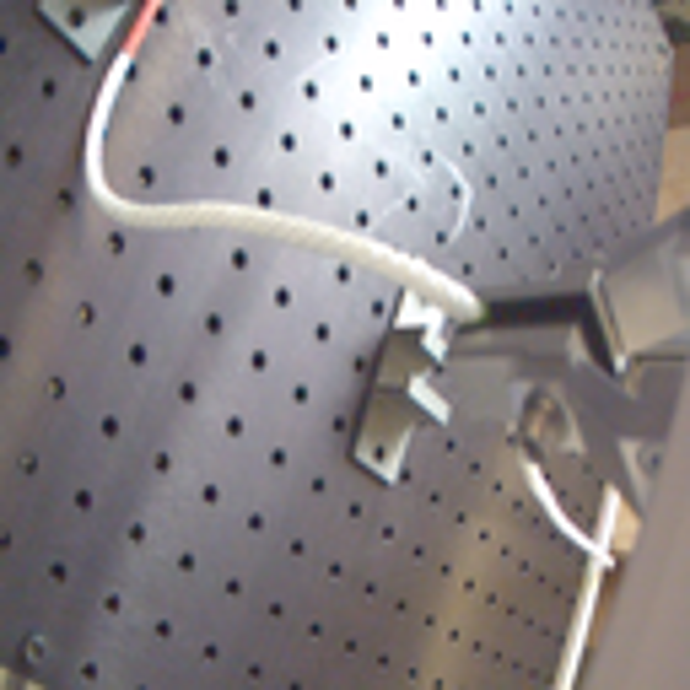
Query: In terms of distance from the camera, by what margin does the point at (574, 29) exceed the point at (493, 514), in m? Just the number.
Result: 0.053
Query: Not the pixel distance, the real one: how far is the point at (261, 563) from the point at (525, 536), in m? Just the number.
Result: 0.197
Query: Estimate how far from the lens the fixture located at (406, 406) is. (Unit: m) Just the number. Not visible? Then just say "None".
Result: 0.282
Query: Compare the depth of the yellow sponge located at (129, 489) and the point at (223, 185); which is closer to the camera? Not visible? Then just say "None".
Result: None
